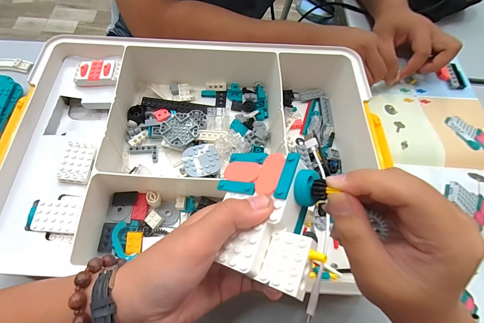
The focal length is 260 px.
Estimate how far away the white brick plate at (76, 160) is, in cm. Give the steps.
Edges: (81, 142), (71, 182)
Physical size ≈ 4.6 cm
Size in the image = √((81 - 71)² + (182 - 142)²) = 41 px
Distance = focal length · physical size / size in the image = 260 · 4.6 / 41 = 29.2 cm
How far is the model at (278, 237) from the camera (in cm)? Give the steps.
Edges: (297, 153), (297, 299)
Physical size ≈ 9.7 cm
Size in the image = 299 - 153 = 146 px
Distance = focal length · physical size / size in the image = 260 · 9.7 / 146 = 17.3 cm
